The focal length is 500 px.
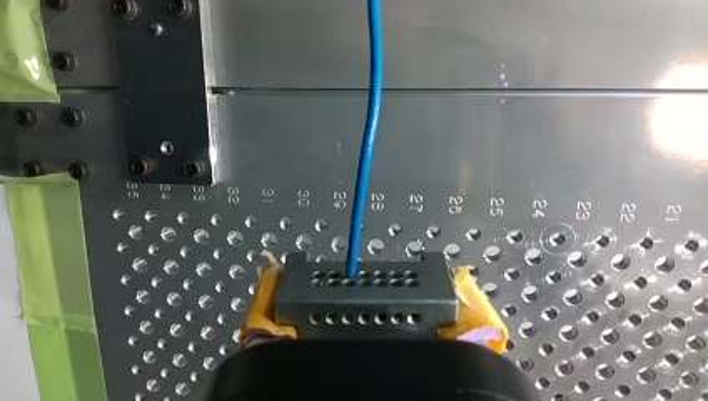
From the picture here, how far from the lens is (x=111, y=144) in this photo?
28.0 centimetres

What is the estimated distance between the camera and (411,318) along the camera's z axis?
110 mm

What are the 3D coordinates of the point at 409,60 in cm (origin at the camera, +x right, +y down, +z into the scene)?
(2.6, -7.3, 24.1)

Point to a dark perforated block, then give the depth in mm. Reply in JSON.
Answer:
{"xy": [368, 296], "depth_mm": 110}

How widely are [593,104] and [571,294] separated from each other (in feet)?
0.309

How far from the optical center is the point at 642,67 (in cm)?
22.4

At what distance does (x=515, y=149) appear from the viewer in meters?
0.242

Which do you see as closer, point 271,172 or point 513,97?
point 513,97

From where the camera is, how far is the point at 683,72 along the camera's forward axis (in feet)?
0.726

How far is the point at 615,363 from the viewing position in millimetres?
259

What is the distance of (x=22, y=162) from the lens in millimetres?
293

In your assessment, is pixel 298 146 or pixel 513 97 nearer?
pixel 513 97

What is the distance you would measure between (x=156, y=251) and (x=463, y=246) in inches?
6.94

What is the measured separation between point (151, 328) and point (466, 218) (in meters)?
0.201

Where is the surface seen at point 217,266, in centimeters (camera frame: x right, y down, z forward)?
(-7.9, 3.0, 28.7)

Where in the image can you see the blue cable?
(364, 151)

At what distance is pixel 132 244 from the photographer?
0.964ft

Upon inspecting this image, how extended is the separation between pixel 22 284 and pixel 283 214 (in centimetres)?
18.0

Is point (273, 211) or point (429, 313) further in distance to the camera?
point (273, 211)
